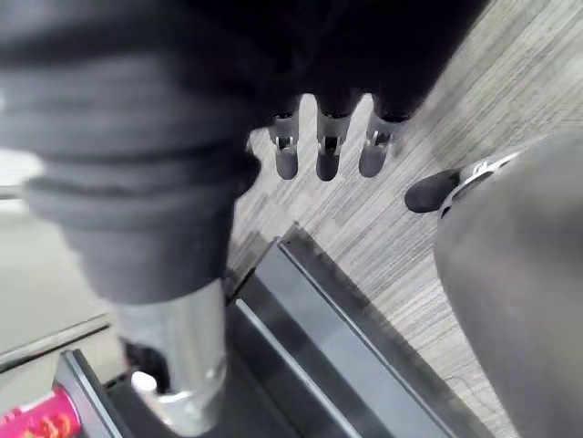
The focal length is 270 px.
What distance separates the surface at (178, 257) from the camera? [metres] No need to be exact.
0.06 metres
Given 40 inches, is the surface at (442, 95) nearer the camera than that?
yes
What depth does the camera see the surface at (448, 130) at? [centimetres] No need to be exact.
53 centimetres
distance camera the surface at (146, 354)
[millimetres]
71 millimetres
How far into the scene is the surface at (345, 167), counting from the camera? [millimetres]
635 millimetres
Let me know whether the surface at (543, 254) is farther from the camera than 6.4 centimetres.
yes
